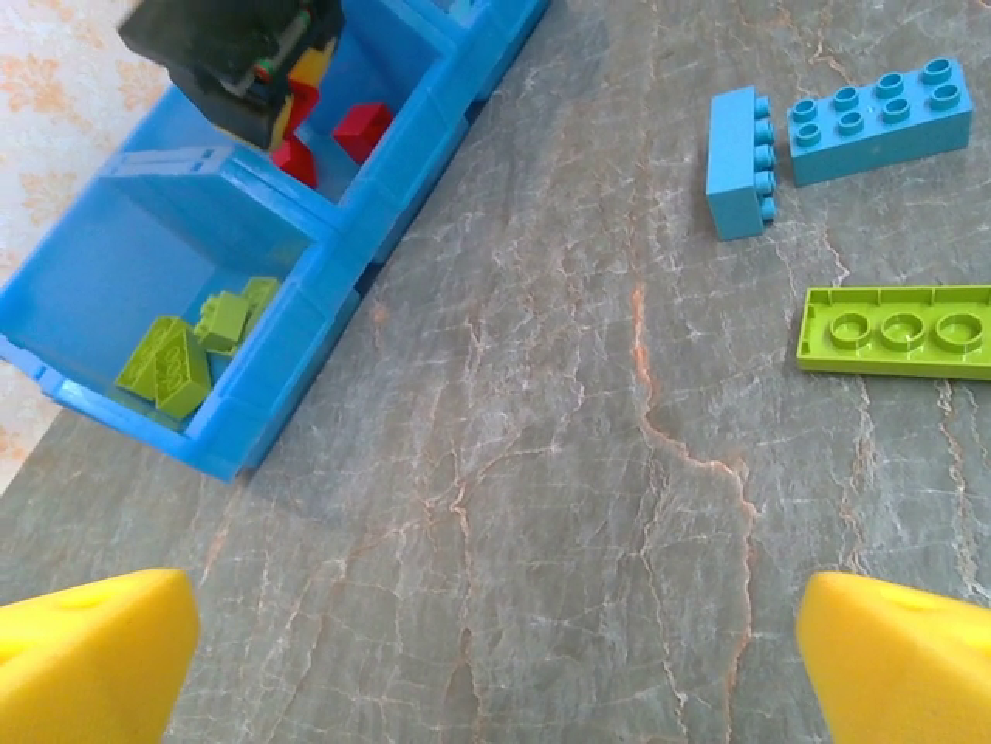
Moving straight at a fixed speed, which of the green brick @ [135, 378] or the blue brick @ [914, 115] would take the camera more seconds to touch?
1. the blue brick 2. the green brick
2. the green brick
Nudging the blue brick @ [914, 115] sideways with fingers on its right side in the camera's view: away from the gripper or toward the gripper?
1. toward the gripper 2. away from the gripper
1. toward the gripper
After a pan to centre the green lego @ [906, 332] that stops halfway, on which side of centre does the green lego @ [906, 332] remain, right or left?
1. right 2. left
1. right
If a second camera were placed far out along the first camera's view direction, facing back at it, which object would it see as more distant, the green brick @ [135, 378] or the green lego @ [906, 332]?
1. the green lego 2. the green brick
1. the green lego
In top-left-origin pixel coordinates, is the y of the blue brick @ [914, 115] minus the y of the green lego @ [906, 332] positive or negative?
1. positive 2. negative
2. negative
To correct an aim that landed on the green brick @ [135, 378] when the green lego @ [906, 332] was the target, which way in the image should it move, left or right?
1. left 2. right
2. right
